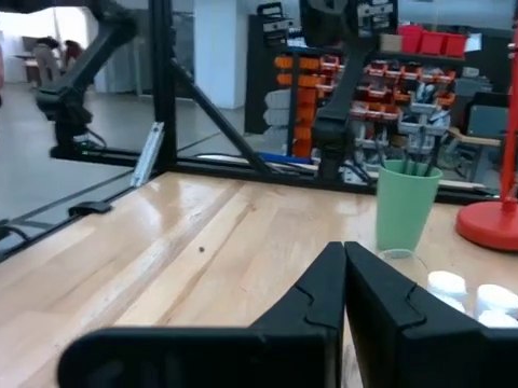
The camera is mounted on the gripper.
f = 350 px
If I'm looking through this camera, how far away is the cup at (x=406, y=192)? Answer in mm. 466 mm
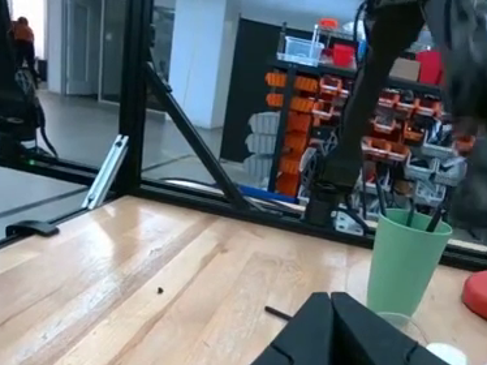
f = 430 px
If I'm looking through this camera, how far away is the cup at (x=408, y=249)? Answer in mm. 475 mm
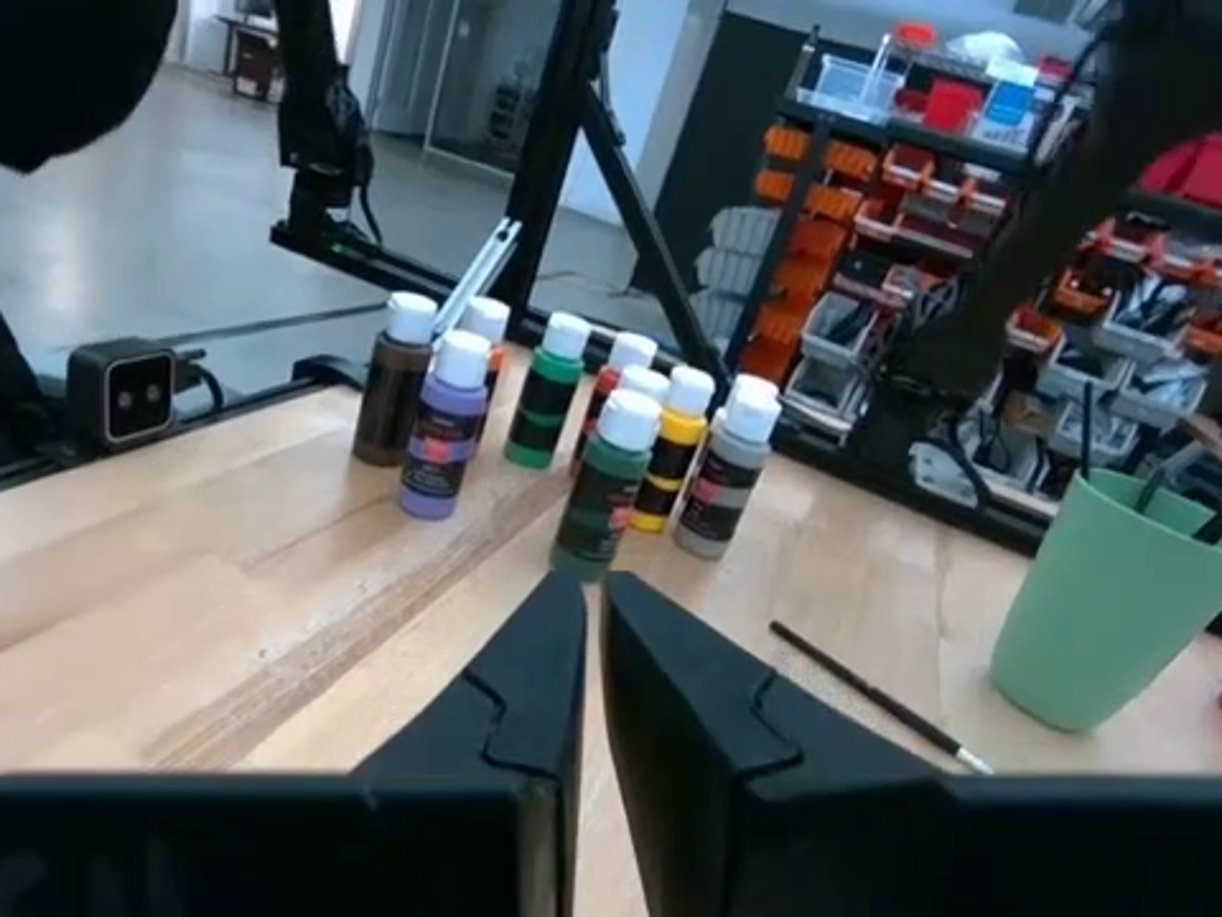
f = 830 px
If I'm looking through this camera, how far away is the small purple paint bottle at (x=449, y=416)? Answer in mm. 430 mm
